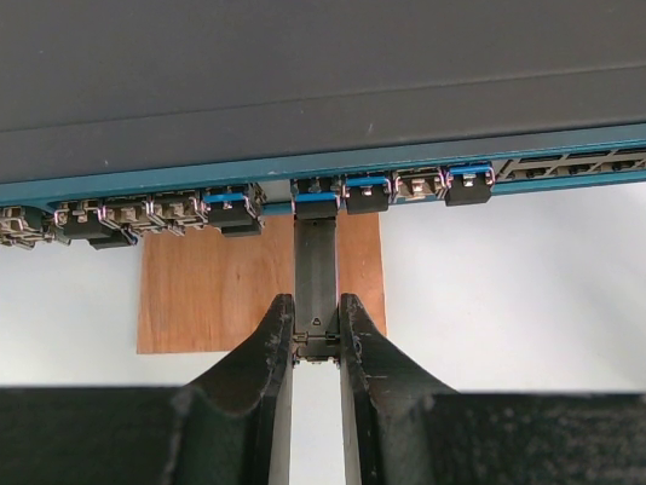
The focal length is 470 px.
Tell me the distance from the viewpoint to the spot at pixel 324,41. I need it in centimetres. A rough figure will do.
About 13 cm from the camera.
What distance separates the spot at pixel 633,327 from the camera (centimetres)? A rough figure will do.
Somewhere near 41 cm.
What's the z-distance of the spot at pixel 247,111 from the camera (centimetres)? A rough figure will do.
It's roughly 13 cm from the lens.
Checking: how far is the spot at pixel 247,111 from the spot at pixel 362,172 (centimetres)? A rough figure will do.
My estimate is 4 cm.
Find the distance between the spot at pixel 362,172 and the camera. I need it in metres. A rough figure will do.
Around 0.13 m.
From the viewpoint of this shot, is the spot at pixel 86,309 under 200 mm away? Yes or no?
No.
